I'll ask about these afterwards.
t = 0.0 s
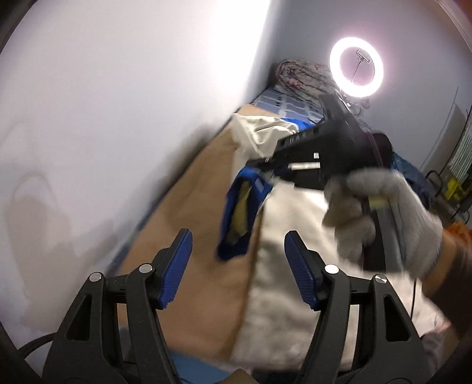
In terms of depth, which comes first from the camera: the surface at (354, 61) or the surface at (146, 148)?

the surface at (146, 148)

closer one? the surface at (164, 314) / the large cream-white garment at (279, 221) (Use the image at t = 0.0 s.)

the surface at (164, 314)

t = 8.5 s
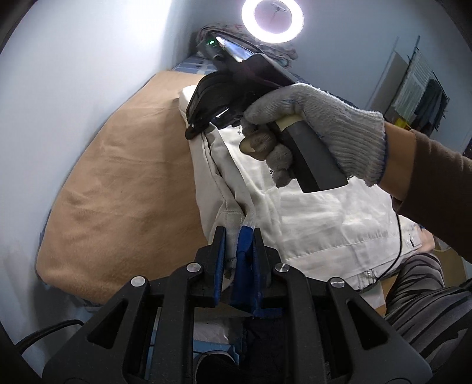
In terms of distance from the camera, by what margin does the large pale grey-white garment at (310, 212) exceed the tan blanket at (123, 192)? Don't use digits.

four centimetres

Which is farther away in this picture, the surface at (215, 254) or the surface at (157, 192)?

the surface at (157, 192)

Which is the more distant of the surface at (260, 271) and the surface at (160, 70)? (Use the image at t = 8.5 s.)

the surface at (160, 70)

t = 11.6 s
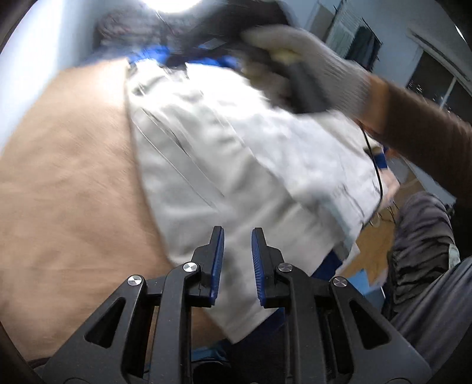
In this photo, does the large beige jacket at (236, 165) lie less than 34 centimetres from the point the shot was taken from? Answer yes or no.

yes

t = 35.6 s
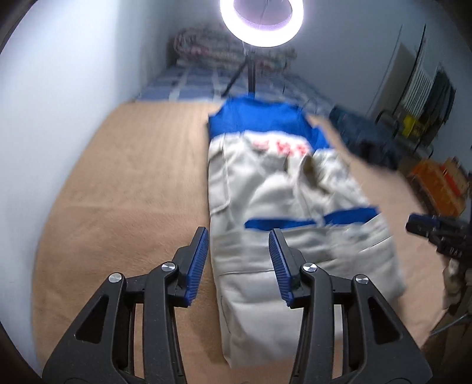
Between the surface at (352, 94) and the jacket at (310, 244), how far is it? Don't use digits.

two hundred thirty-six centimetres

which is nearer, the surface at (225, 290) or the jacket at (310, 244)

the surface at (225, 290)

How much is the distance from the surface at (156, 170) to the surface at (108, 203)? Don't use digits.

ten centimetres

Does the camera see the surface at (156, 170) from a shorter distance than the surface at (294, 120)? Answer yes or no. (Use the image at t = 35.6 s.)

yes

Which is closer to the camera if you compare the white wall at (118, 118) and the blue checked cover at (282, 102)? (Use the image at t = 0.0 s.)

the white wall

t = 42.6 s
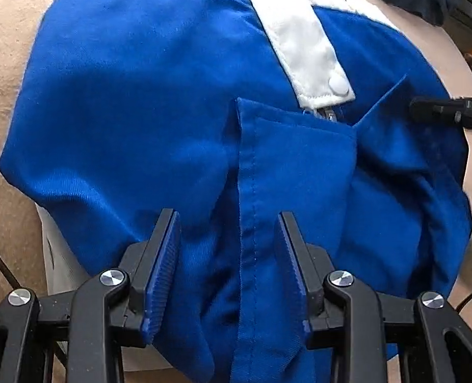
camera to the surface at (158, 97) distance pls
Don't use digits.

twelve centimetres

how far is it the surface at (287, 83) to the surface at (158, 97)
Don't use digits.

seven centimetres

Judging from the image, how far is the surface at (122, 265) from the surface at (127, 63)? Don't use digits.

eight centimetres

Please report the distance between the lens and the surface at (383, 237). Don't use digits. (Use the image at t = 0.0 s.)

ten centimetres

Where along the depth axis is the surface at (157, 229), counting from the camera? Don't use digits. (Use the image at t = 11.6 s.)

fifteen centimetres

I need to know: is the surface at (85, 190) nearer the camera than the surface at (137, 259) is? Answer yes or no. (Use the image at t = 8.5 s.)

no

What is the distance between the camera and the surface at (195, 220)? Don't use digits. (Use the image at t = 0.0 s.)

twenty-six centimetres

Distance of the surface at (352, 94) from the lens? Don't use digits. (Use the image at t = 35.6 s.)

one hundred seventy centimetres

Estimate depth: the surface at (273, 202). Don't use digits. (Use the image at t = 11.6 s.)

twenty centimetres

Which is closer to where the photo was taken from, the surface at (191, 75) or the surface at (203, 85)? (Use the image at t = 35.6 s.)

the surface at (203, 85)

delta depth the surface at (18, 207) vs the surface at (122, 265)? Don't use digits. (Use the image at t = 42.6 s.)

six centimetres

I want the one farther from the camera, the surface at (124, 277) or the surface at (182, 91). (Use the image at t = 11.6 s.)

the surface at (182, 91)

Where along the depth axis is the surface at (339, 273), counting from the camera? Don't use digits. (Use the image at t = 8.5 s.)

nineteen centimetres

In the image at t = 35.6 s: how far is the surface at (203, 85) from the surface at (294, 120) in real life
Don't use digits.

forty-five centimetres

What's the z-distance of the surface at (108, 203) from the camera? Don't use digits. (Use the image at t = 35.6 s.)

twenty-three centimetres

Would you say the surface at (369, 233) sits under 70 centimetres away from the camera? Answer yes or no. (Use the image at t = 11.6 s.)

no

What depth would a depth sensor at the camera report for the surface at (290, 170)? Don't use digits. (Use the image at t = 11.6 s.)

twenty-five centimetres

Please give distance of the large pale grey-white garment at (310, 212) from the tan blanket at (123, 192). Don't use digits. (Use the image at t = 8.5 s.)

twenty-seven centimetres

